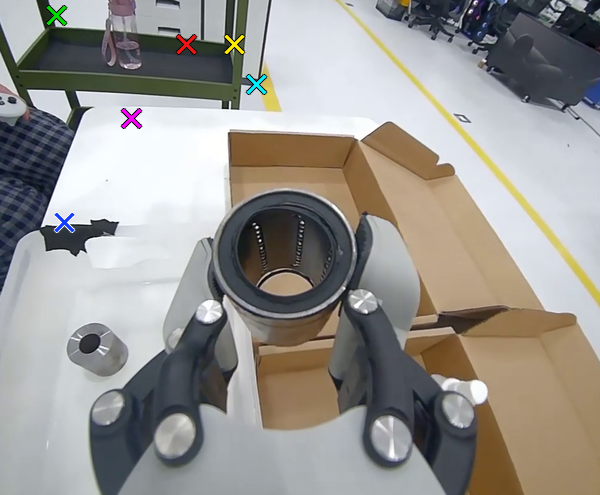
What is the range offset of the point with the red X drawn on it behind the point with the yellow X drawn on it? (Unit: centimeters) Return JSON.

{"answer_cm": 22}

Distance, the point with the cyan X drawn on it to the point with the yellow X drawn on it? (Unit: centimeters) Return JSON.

{"answer_cm": 113}

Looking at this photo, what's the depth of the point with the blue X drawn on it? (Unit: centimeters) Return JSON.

{"answer_cm": 37}

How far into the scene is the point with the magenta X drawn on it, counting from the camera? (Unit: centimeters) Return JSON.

{"answer_cm": 52}

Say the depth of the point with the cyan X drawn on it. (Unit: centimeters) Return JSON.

{"answer_cm": 184}

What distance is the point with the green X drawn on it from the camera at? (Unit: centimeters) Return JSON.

{"answer_cm": 185}

